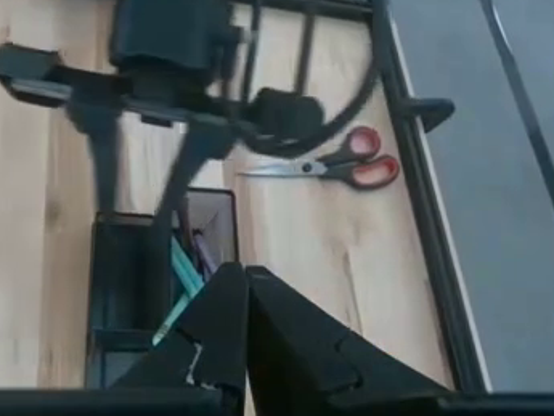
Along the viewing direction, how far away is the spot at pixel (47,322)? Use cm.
41.2 cm
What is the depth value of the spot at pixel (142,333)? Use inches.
16.1 in
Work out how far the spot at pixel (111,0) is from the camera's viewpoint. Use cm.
55.5 cm
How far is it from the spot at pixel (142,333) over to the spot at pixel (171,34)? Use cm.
25.4 cm
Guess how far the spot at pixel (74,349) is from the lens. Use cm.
41.5 cm
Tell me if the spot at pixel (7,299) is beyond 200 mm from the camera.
yes
